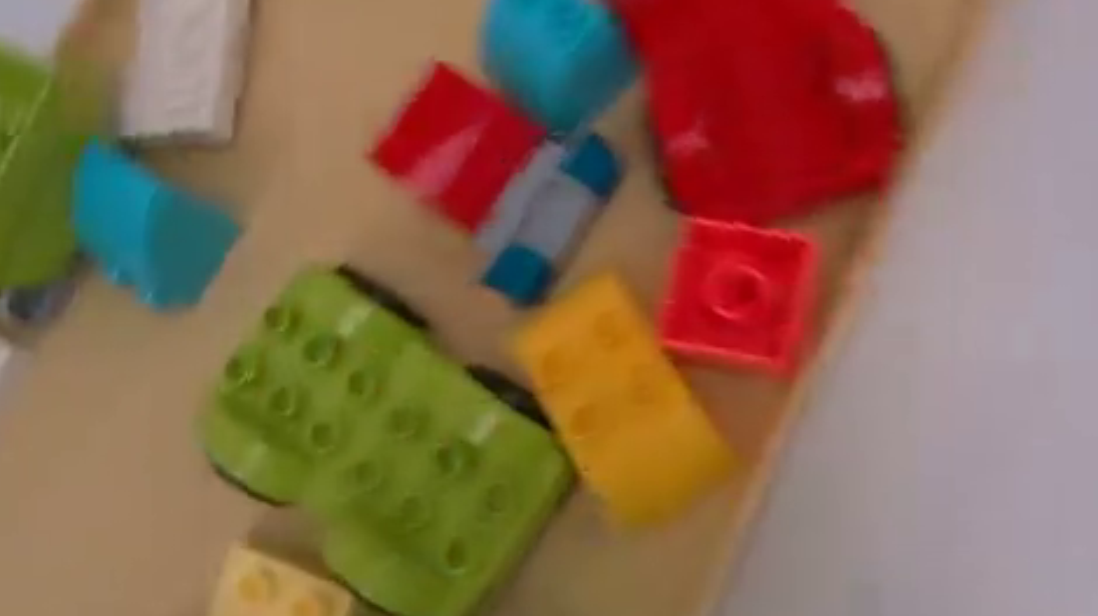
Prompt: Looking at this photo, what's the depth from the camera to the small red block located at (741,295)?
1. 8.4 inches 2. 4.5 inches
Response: 1.

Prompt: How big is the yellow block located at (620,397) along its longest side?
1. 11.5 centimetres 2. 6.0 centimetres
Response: 2.

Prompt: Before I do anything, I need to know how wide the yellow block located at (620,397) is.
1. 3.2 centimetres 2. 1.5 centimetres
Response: 1.

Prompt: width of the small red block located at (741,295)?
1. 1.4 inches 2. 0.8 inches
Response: 1.

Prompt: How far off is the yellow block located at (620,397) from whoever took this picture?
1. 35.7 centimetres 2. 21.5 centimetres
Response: 2.

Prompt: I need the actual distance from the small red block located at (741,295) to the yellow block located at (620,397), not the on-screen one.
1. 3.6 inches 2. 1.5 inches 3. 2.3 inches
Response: 2.

